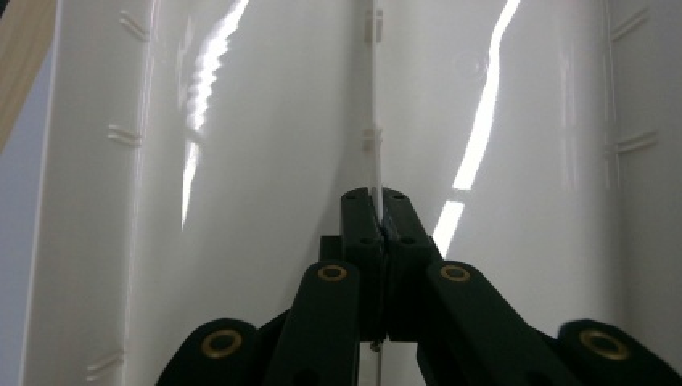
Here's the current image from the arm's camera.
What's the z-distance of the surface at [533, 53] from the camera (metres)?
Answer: 0.179 meters
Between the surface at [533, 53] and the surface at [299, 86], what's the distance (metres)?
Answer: 0.122 meters
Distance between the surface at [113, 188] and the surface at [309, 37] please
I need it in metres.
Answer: 0.122 meters
